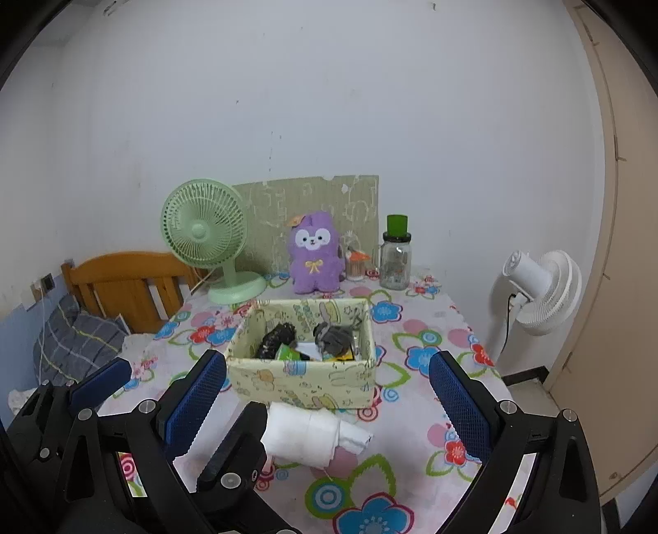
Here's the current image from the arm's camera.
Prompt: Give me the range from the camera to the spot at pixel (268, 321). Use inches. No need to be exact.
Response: 17 in

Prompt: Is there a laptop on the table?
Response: No

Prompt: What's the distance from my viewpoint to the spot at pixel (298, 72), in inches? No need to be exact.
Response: 20 in

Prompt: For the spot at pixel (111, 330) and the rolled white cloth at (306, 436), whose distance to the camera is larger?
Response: The spot at pixel (111, 330)

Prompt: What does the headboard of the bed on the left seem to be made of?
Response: Wood

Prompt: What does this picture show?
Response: A robot gripper with blue pads reaches toward a table with a floral cover, which holds a green fan, a purple plush toy, a jar, a patterned box of items and a white roll, with a bed to the left and a white fan to the right.

